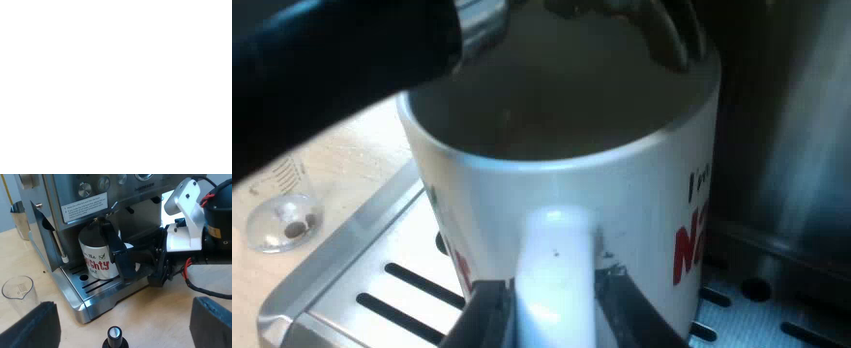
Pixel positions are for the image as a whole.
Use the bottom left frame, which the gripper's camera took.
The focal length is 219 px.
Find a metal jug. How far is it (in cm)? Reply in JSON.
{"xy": [18, 219], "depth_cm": 59.9}
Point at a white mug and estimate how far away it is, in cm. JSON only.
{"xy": [95, 256], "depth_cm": 41.8}
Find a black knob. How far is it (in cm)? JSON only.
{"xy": [114, 335], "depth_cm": 36.6}
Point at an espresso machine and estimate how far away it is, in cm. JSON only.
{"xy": [90, 206], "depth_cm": 30.8}
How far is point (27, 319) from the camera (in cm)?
9.5
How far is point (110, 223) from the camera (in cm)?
36.8
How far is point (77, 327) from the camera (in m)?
0.448
